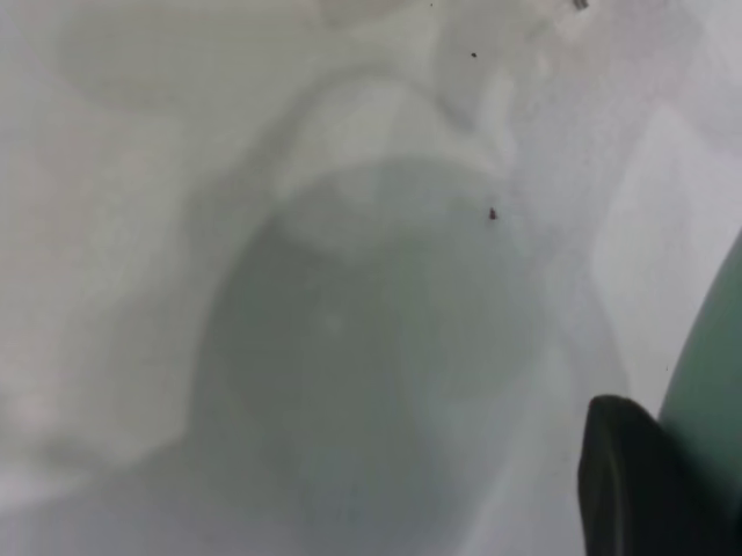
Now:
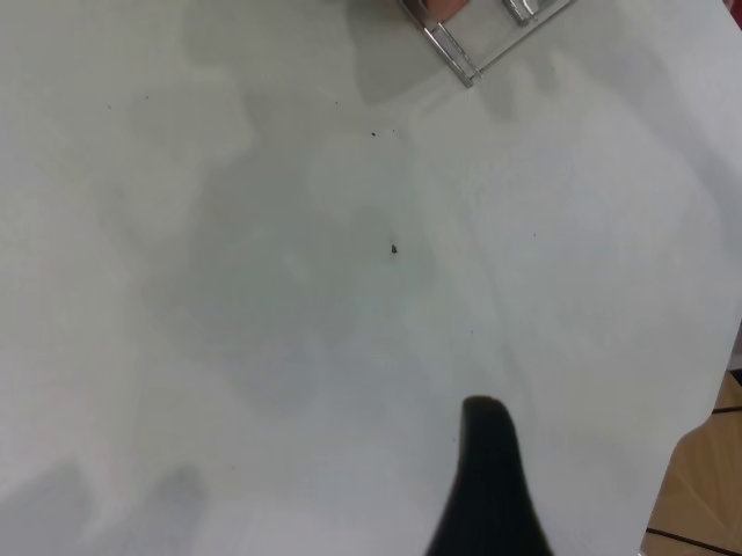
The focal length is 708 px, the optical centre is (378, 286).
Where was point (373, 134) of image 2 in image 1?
[470, 51]
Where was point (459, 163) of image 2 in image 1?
[567, 102]
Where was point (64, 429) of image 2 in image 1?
[34, 461]
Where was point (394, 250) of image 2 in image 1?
[492, 215]
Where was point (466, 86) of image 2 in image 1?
[578, 7]
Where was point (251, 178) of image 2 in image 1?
[316, 93]
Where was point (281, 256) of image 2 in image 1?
[353, 208]
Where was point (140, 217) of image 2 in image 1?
[162, 132]
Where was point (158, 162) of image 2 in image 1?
[190, 53]
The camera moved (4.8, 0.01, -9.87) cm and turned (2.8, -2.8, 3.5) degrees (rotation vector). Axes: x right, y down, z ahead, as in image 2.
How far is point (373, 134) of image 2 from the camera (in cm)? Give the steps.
Same point in image 1: (470, 51)
Lens distortion: small
With the camera's turn undone = (470, 51) rotated by (-2.8, 2.8, -3.5) degrees = (490, 81)
Parallax in x = 490 - 373 = 117 px
Pixels from centre = 490 - 378 = 112 px
Depth = (focal length * move right - pixels from centre * move ahead) / parallax = (708 * 4.8 - 112 * (-9.87)) / 117 = (3398.4 - (-1105.44)) / 117 = 4503.84 / 117 = 38.5 cm
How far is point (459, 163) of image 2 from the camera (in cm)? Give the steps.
Same point in image 1: (567, 102)
Lens distortion: small
With the camera's turn undone = (567, 102) rotated by (-2.8, 2.8, -3.5) degrees = (591, 124)
Parallax in x = 591 - 459 = 132 px
Pixels from centre = 591 - 378 = 213 px
Depth = (focal length * move right - pixels from centre * move ahead) / parallax = (708 * 4.8 - 213 * (-9.87)) / 132 = (3398.4 - (-2102.31)) / 132 = 5500.71 / 132 = 41.7 cm
